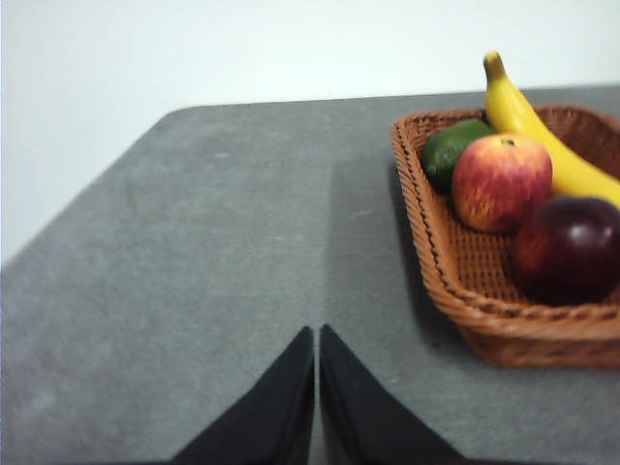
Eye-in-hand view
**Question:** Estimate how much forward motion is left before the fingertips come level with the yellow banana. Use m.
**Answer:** 0.288 metres

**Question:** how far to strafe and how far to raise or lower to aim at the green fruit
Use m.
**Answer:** 0.105 metres to the right / 0.006 metres up

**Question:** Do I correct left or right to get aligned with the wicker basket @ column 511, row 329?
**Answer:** Right

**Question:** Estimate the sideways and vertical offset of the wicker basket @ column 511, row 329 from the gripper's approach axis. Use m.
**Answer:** 0.086 metres to the right / 0.040 metres down

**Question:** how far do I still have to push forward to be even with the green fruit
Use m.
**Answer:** 0.270 metres

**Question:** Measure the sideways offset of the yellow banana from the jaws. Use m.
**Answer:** 0.166 metres to the right

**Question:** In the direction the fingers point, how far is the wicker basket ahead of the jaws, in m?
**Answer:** 0.066 metres

